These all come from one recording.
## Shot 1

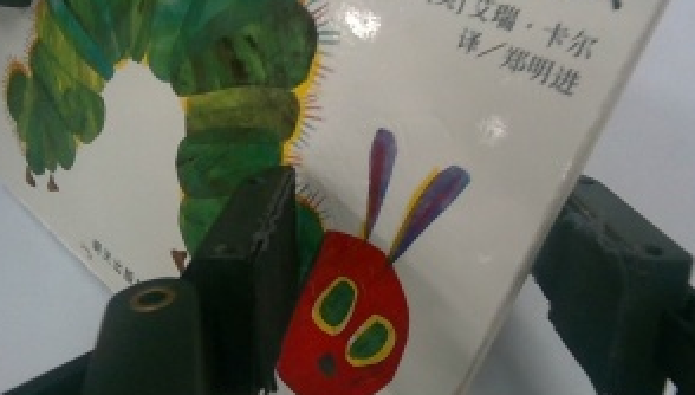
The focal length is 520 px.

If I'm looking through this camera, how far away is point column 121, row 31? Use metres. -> 0.128 m.
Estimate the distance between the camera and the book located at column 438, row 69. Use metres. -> 0.073 m.
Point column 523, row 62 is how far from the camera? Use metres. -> 0.066 m.
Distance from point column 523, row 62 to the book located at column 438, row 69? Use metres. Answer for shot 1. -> 0.012 m.
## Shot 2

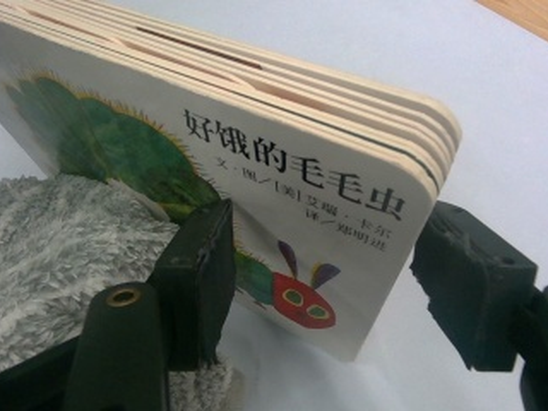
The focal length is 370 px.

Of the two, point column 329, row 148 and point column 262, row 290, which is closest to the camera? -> Point column 329, row 148.
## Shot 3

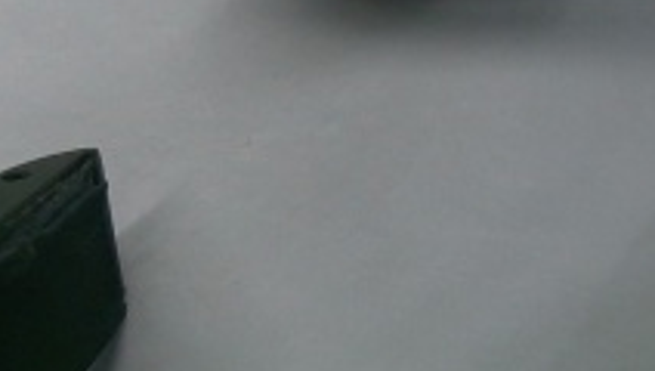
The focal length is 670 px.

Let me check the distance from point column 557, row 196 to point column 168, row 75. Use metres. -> 0.066 m.
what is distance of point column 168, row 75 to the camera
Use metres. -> 0.114 m.
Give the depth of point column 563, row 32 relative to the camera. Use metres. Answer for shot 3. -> 0.111 m.
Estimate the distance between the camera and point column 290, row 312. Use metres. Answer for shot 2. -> 0.148 m.
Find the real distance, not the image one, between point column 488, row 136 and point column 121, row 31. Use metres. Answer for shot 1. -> 0.101 m.
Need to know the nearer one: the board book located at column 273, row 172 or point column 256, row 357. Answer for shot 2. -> The board book located at column 273, row 172.
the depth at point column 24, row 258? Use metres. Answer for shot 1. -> 0.180 m.
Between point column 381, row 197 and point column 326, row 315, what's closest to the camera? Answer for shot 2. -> Point column 381, row 197.
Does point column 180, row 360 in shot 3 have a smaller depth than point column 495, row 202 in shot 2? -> Yep.
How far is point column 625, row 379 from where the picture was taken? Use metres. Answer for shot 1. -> 0.070 m.
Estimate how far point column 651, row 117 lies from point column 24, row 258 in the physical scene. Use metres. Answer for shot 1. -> 0.206 m.
